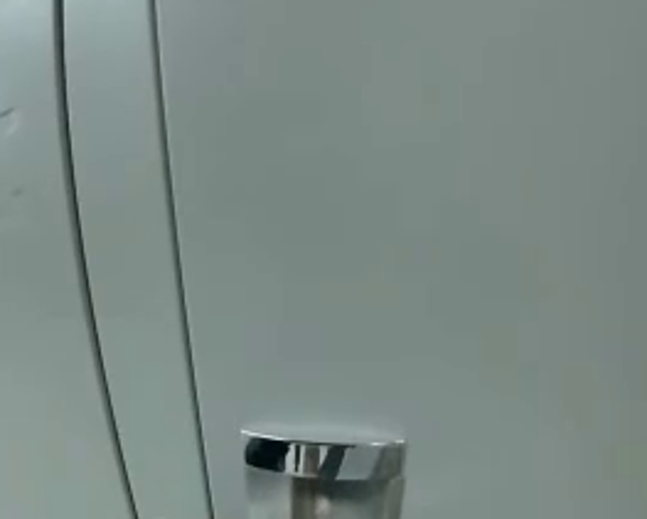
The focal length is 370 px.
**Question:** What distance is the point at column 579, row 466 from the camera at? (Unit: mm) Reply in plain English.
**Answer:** Maybe 81mm.

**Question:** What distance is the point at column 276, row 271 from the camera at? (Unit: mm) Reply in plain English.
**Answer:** Maybe 87mm.

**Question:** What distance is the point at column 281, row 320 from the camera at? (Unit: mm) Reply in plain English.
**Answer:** Maybe 88mm.

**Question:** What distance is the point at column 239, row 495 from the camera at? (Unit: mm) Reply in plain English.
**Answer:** Maybe 93mm.

